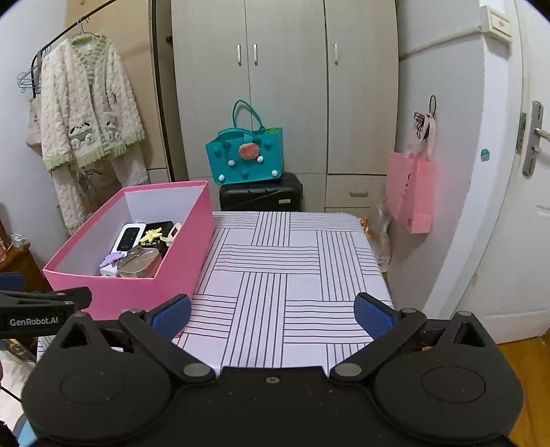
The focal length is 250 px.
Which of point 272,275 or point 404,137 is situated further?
point 404,137

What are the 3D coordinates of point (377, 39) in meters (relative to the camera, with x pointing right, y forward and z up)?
(0.490, 0.833, 0.919)

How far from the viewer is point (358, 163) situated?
47.05 inches

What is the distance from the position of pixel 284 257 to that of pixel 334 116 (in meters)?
0.90

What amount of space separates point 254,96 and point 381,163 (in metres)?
0.70

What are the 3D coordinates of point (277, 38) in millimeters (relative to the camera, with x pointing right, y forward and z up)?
(26, 879, 890)

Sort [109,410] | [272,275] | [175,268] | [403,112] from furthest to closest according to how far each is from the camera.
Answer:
[403,112] > [272,275] > [175,268] > [109,410]

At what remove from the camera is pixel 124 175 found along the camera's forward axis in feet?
4.14

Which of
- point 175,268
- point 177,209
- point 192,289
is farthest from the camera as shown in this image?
point 177,209

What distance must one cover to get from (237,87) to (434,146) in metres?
0.87

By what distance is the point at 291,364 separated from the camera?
0.922ft

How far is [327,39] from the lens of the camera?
864 millimetres

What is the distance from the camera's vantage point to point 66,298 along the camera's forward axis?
14.2cm

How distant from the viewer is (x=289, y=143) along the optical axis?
1.16 m

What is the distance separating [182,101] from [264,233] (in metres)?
0.93

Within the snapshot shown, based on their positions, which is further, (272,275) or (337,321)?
(272,275)

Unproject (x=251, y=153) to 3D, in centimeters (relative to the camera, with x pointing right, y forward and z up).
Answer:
(-8.2, 99.7, 34.7)

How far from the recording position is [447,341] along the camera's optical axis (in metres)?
0.06

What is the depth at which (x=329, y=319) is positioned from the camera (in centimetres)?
33.8

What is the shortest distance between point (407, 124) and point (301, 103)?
20.02 inches

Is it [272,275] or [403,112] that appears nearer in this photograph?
[272,275]

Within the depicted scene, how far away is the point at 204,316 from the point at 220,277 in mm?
85

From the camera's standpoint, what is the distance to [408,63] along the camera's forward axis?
85.2cm
